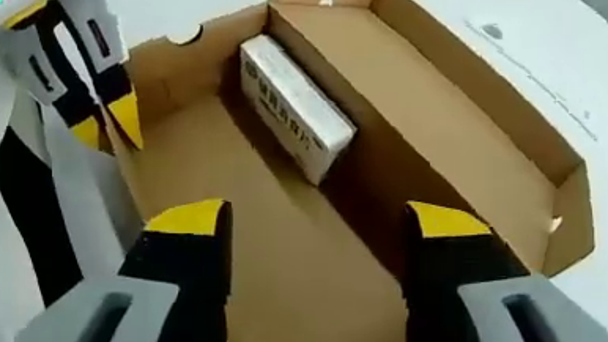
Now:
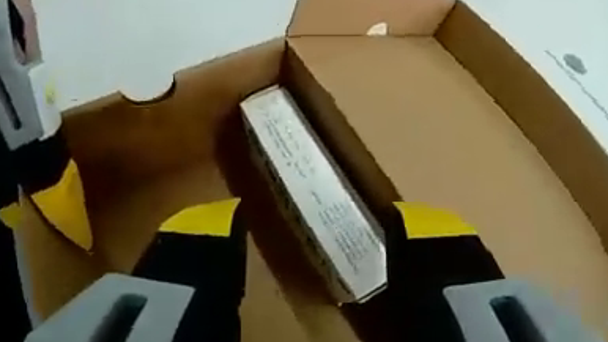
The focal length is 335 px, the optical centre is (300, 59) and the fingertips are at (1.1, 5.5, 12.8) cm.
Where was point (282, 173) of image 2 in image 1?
[275, 83]
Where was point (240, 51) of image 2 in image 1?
[240, 10]
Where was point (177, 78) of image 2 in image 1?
[203, 26]
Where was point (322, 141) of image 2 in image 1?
[299, 66]
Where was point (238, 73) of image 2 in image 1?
[240, 24]
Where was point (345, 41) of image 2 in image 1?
[307, 8]
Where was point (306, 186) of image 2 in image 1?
[291, 91]
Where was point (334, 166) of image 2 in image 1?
[309, 81]
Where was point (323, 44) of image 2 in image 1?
[293, 8]
